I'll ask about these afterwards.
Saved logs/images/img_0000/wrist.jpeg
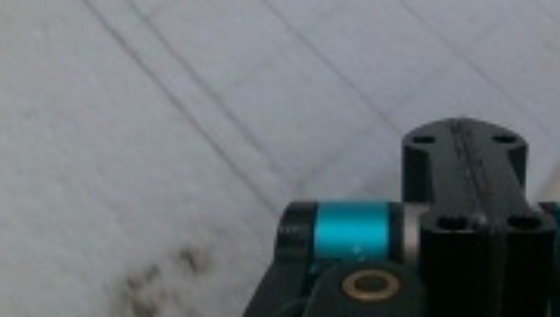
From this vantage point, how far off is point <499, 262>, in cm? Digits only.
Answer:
7.2
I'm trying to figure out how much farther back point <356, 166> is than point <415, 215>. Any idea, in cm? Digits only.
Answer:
4.3
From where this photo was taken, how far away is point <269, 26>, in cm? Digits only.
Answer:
13.7
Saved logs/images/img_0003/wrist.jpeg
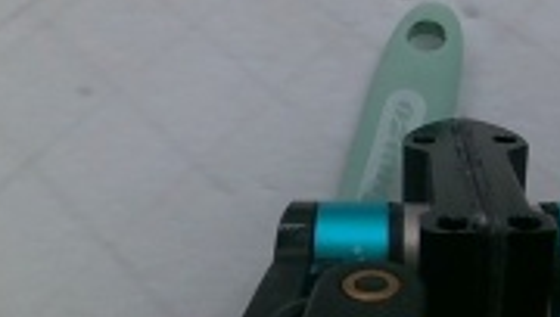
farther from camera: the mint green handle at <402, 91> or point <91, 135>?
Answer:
point <91, 135>
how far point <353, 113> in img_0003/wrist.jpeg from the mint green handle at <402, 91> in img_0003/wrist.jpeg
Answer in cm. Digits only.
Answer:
1.4
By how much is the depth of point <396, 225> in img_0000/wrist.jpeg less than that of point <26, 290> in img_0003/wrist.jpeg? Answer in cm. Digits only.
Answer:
4.3
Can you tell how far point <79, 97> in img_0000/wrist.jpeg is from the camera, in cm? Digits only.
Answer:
13.7
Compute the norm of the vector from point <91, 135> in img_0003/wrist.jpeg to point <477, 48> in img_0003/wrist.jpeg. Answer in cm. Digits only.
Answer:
7.5
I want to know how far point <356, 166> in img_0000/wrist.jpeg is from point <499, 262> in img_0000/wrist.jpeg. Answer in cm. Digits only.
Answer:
5.2
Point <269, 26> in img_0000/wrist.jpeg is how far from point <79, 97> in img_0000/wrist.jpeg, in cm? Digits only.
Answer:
3.9
